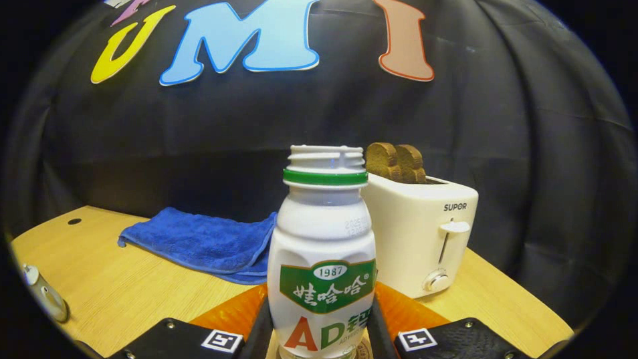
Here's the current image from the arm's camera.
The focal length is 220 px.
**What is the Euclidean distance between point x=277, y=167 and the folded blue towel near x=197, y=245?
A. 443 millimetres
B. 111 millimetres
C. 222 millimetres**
C.

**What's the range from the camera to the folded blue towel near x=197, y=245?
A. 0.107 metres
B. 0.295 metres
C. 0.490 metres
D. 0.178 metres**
B.

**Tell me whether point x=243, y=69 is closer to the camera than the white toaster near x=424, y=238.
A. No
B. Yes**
A.

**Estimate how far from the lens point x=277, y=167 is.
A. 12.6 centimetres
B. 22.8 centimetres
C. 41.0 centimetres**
C.

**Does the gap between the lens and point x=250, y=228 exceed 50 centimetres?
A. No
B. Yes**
A.

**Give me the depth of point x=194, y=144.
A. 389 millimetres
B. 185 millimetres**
A.

